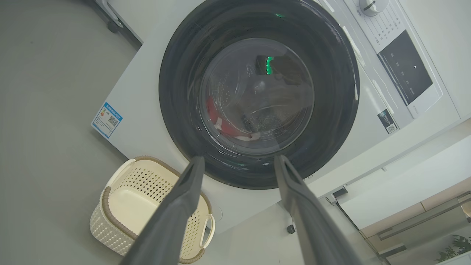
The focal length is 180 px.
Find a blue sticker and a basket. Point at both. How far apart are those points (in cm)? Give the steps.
Blue sticker: at (108, 119), depth ≈ 48.2 cm
Basket: at (142, 180), depth ≈ 50.7 cm
Offset in the image plane ≈ 19.2 cm
Depth offset = 50.7 − 48.2 = 2.5 cm
Distance = √(offset in the image plane² + depth offset²) = √(19.2² + 2.5²) = 19.4 cm
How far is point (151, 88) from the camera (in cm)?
44.3
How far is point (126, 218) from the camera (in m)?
0.479
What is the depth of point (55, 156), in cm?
44.8
